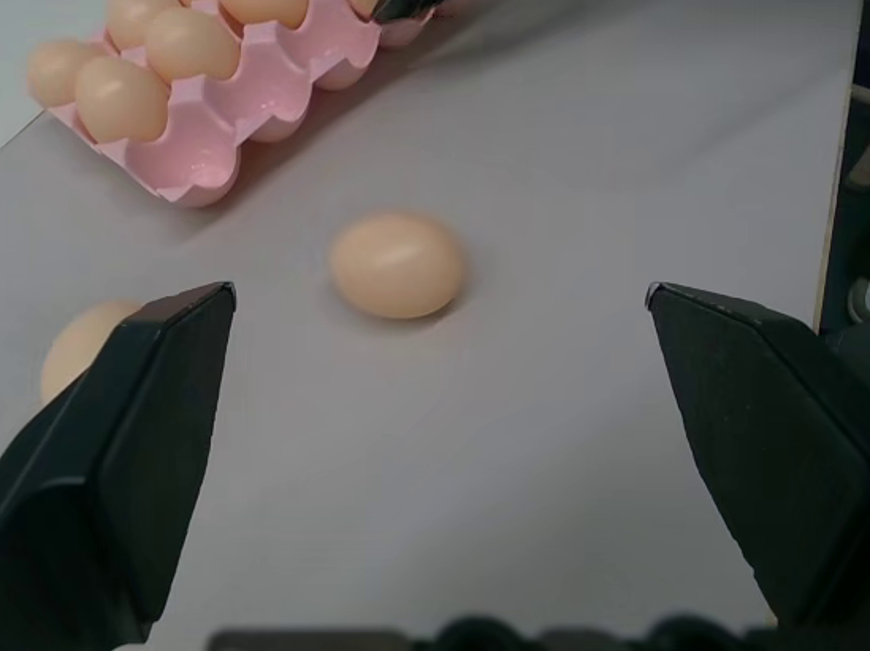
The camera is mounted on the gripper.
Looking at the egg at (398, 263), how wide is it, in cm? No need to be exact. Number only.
5
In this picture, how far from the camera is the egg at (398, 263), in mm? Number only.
215
